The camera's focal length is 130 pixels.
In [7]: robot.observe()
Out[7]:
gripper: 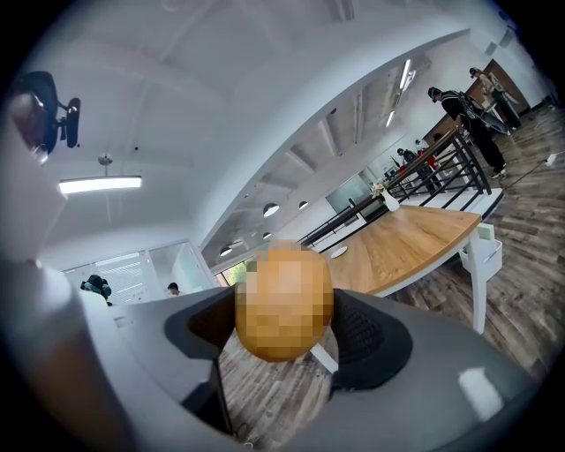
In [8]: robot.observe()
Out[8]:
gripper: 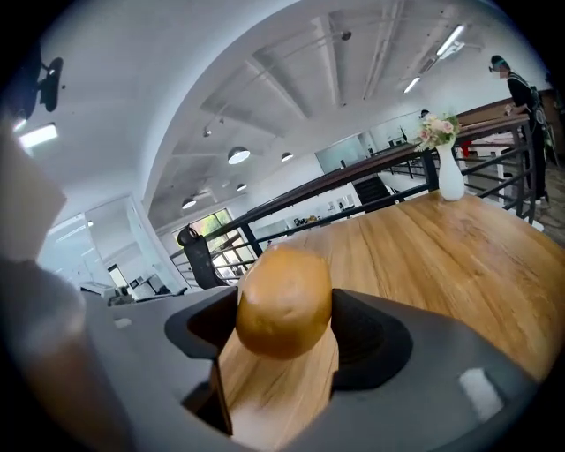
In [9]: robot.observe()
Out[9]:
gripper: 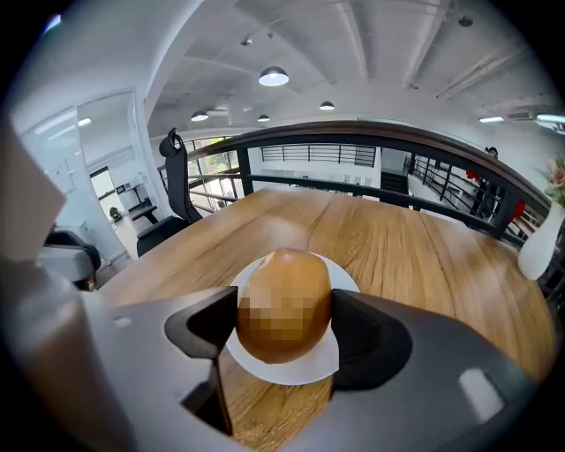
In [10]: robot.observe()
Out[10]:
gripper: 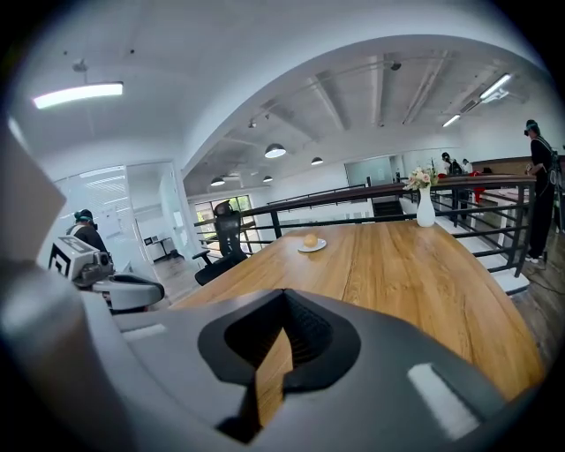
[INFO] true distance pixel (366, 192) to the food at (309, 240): 0.60 meters.
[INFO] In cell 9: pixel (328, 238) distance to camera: 0.23 meters.
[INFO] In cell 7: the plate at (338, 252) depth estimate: 1.08 meters.
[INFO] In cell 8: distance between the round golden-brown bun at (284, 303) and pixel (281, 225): 6.65 meters.
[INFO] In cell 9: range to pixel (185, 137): 3.96 meters.
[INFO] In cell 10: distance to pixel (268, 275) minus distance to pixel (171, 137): -1.55 meters.
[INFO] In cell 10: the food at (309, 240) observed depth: 0.65 meters.
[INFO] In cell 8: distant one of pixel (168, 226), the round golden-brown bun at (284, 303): Pixel (168, 226).
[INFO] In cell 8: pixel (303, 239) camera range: 0.65 meters.
